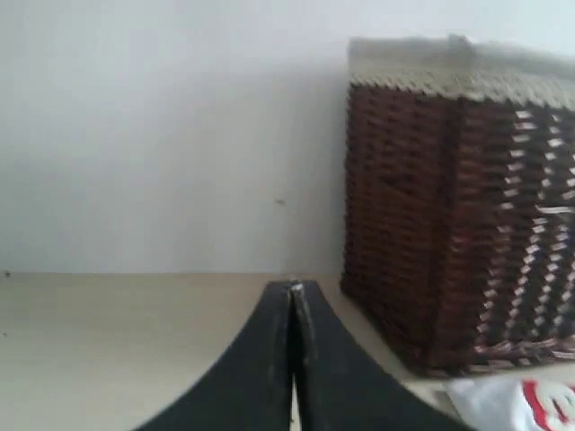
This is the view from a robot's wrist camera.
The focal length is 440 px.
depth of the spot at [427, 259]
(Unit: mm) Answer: 485mm
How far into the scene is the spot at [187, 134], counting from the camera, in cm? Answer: 65cm
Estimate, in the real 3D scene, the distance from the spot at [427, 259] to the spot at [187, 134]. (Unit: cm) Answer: 38cm
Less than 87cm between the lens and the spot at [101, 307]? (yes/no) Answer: yes
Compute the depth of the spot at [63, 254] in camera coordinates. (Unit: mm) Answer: 671mm
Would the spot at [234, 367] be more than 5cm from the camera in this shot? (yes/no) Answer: yes
